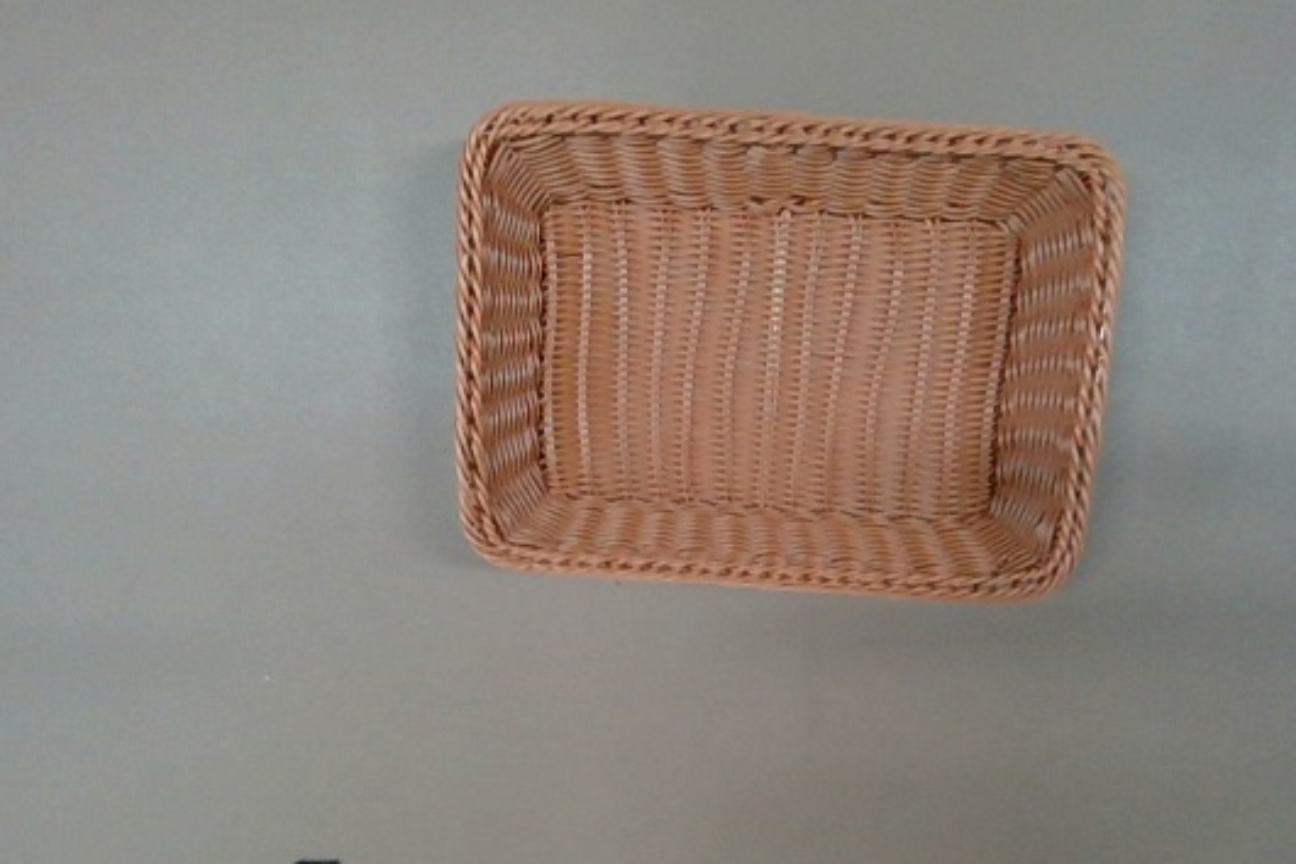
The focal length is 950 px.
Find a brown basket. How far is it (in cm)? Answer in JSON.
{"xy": [777, 347], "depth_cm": 55.5}
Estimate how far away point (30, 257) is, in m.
0.56
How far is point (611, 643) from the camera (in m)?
0.60
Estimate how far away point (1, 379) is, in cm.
57.3
